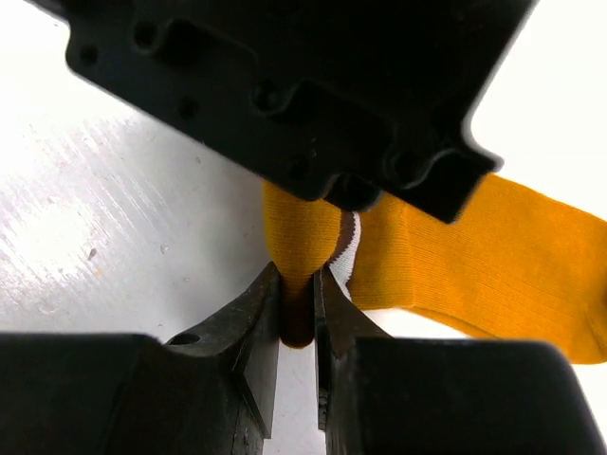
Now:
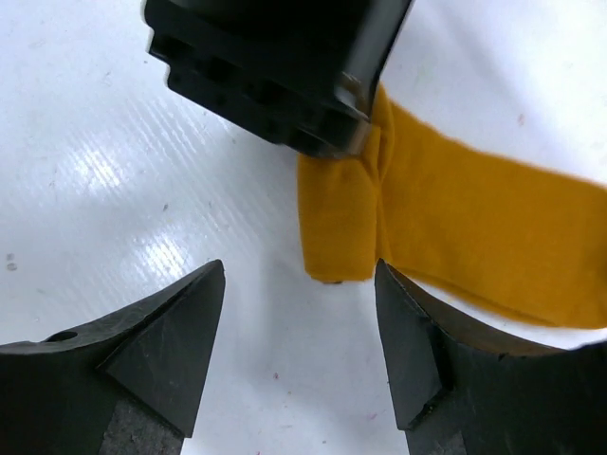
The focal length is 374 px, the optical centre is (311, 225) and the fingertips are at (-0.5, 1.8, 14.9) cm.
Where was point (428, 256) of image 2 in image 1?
[448, 295]
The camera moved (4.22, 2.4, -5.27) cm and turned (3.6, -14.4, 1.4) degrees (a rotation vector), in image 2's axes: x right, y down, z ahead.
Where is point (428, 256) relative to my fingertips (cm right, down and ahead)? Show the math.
In image 1: (448, 295)
Lens distortion: small
With the camera's turn undone = (448, 295) rotated by (-3.6, 14.4, -1.4) degrees = (574, 326)
Shift in x = 574 - 428 = 146 px
Pixels from centre = 574 - 311 = 263 px
Depth = (focal length * move right - pixels from centre * move ahead) / shift = (374 * 4.22 - 263 * (-5.27)) / 146 = (1578.28 - (-1386.01)) / 146 = 2964.29 / 146 = 20.3 cm
Right of the camera = (x - centre x) * depth / focal length = (428 - 311) * 20.3 / 374 = 6.4 cm
Down from the camera = (y - centre y) * depth / focal length = (256 - 225) * 20.3 / 374 = 1.7 cm
Offset = (right, down, depth) - fingertips = (6.4, 1.7, 20.3) - (-0.5, 1.8, 14.9) = (6.9, -0.1, 5.4) cm
Between the fingers? no
